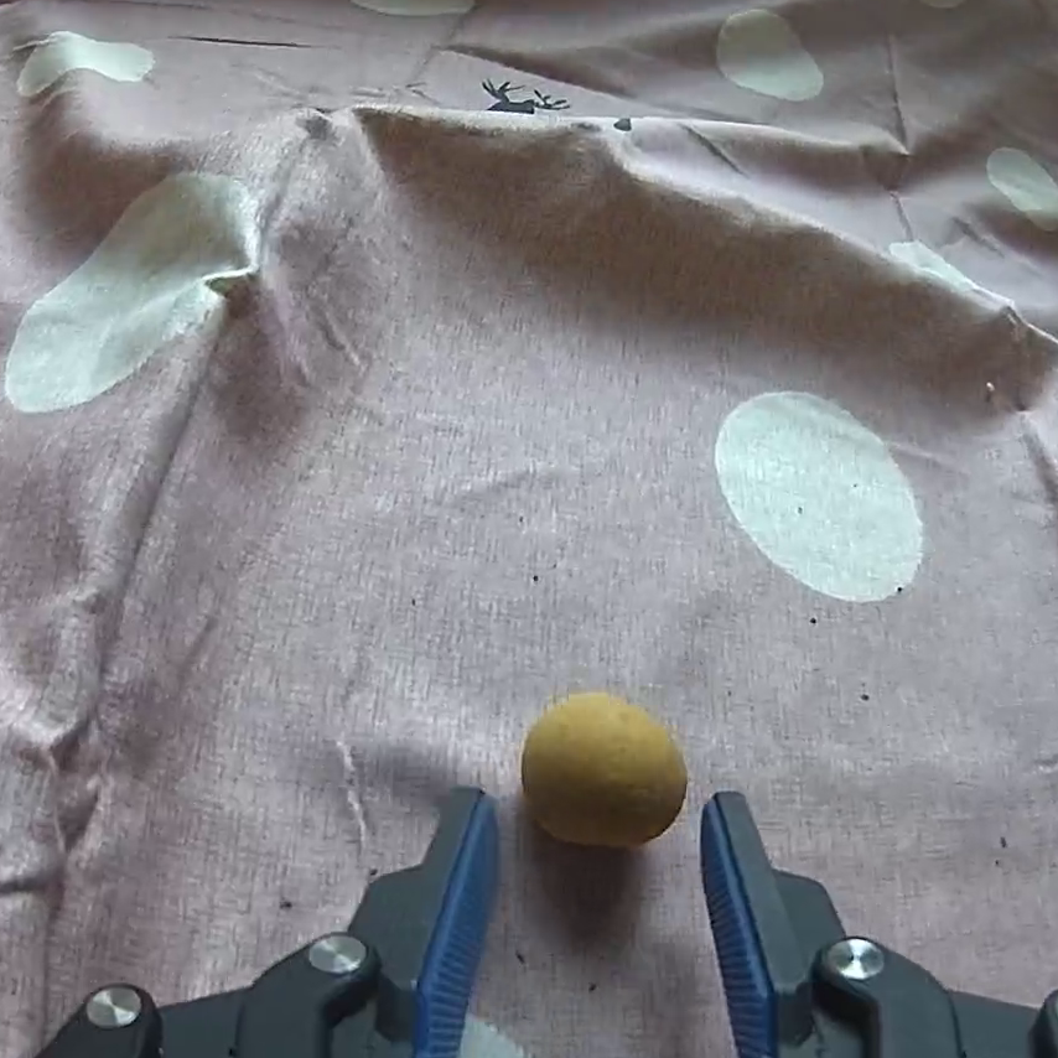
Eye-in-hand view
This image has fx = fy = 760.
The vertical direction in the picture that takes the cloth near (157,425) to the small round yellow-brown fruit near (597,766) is down.
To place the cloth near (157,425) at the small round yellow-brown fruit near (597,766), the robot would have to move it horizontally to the right in the image.
